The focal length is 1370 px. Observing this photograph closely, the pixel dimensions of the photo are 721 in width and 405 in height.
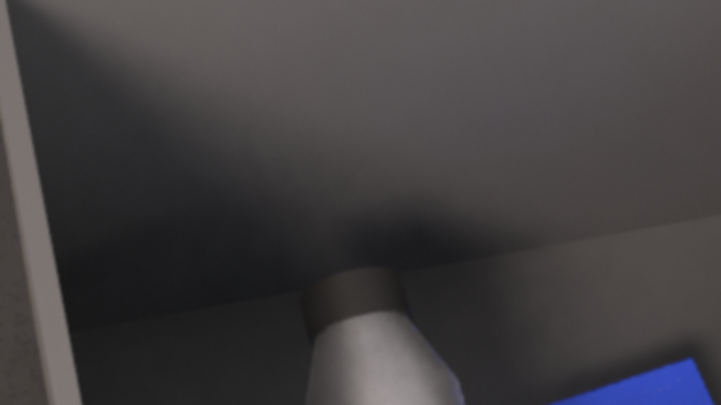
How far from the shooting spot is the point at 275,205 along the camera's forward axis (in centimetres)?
42.1

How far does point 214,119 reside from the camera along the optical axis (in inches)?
14.17

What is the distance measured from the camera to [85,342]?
1.564 feet

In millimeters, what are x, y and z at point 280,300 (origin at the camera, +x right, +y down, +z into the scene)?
(-29, 36, 495)

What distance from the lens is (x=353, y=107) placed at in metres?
0.374

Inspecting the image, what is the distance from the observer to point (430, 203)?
0.452m

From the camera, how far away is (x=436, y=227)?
47.4 centimetres

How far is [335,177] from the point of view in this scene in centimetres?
41.3

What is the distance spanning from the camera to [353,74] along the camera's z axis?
357 mm

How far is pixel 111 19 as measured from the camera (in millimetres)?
305
